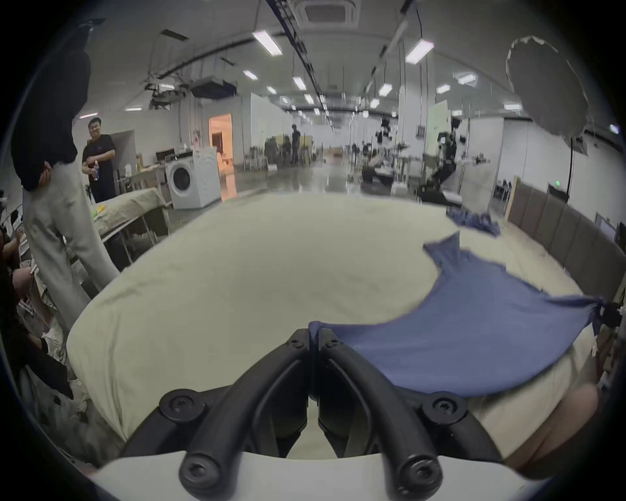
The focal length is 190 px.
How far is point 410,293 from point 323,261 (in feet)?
0.669

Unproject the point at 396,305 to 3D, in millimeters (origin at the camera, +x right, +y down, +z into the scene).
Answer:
(151, 98, 302)

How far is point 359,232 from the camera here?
569mm

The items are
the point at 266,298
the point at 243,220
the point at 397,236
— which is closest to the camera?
the point at 266,298

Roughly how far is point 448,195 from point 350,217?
7.960ft

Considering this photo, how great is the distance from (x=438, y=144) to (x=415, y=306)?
123.81 inches

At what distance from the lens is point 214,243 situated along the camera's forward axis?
49.9 centimetres

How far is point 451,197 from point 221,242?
2902 millimetres

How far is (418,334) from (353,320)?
0.104m

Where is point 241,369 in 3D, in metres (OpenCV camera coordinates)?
(-0.093, 0.153, 0.199)

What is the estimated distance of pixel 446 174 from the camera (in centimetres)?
213.7

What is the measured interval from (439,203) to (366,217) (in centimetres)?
227.4

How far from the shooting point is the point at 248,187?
3544 mm

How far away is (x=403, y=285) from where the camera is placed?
0.349 meters

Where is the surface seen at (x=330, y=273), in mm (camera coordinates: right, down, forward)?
(36, 46, 389)

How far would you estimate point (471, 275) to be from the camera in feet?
1.180

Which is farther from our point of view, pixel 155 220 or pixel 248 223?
pixel 155 220

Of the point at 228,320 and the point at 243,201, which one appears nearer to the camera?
the point at 228,320

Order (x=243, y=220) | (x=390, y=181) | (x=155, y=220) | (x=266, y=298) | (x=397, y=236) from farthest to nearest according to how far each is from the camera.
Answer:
(x=390, y=181) → (x=155, y=220) → (x=243, y=220) → (x=397, y=236) → (x=266, y=298)

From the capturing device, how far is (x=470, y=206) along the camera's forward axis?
2470 millimetres

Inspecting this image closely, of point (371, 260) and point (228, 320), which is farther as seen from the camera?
point (371, 260)

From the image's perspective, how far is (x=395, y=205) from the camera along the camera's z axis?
867mm

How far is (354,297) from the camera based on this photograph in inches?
12.70
